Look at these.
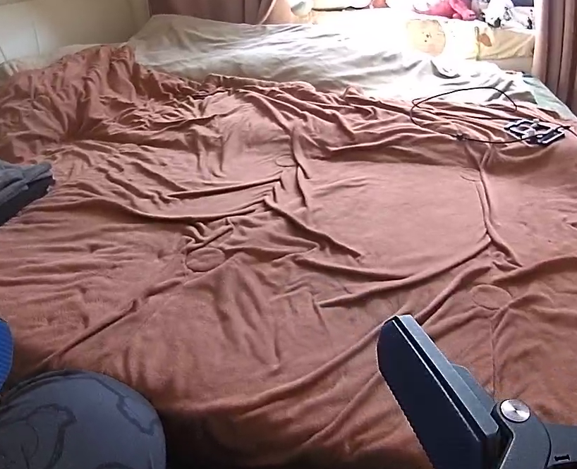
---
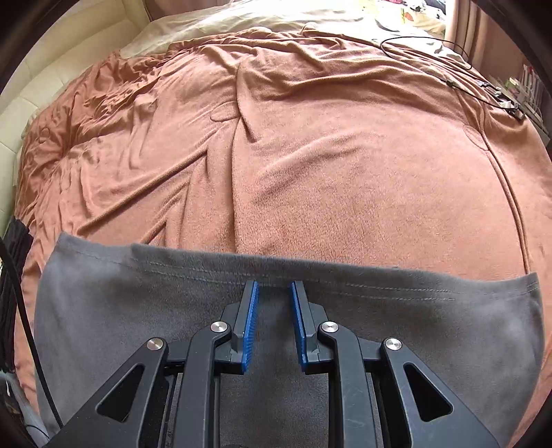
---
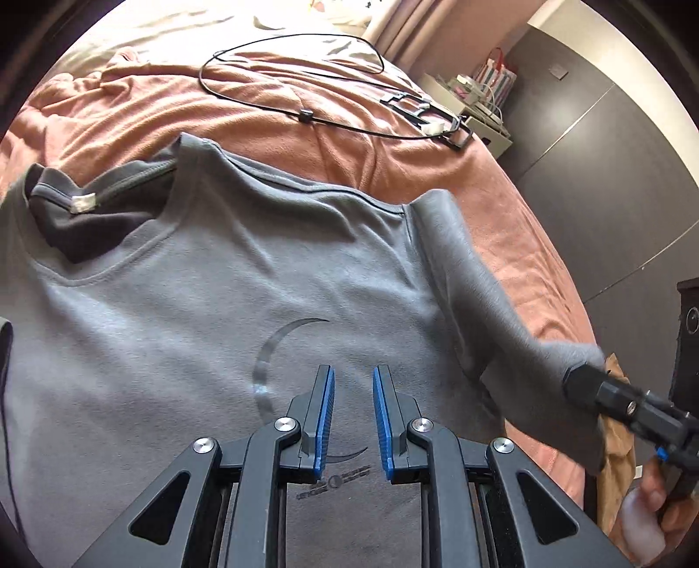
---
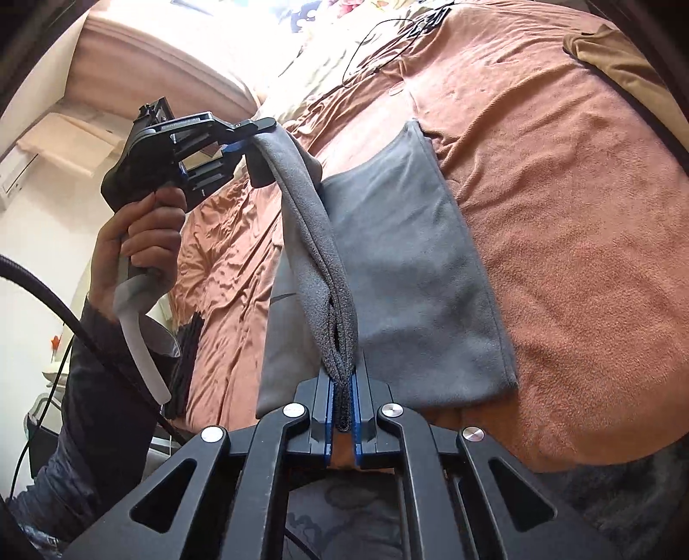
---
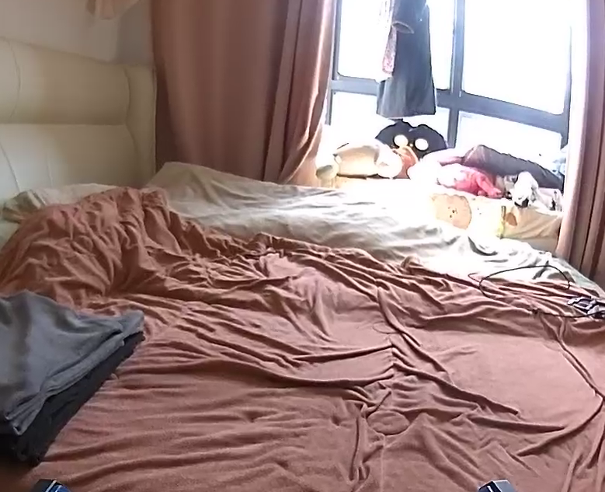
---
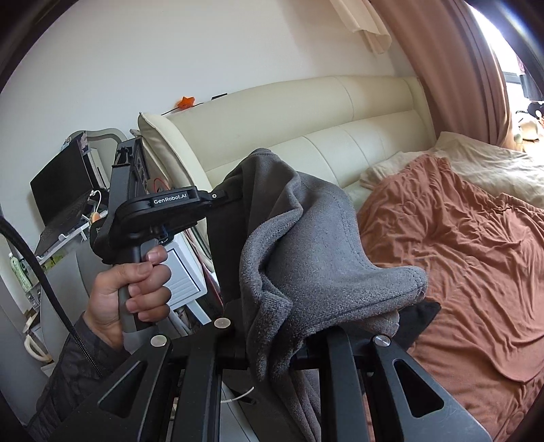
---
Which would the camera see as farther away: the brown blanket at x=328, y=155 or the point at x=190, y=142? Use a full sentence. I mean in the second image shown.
Of the two, the brown blanket at x=328, y=155 and the point at x=190, y=142, the farther is the point at x=190, y=142.
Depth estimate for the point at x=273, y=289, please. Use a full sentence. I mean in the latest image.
The camera sees the point at x=273, y=289 at a depth of 8.1 cm.
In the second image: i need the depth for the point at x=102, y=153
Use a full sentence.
The distance between the lens and the point at x=102, y=153 is 27.1 cm.
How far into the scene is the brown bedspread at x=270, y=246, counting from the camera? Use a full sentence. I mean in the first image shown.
The brown bedspread at x=270, y=246 sits 54.7 cm from the camera.
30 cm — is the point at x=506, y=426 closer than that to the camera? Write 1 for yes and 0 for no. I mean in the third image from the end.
1
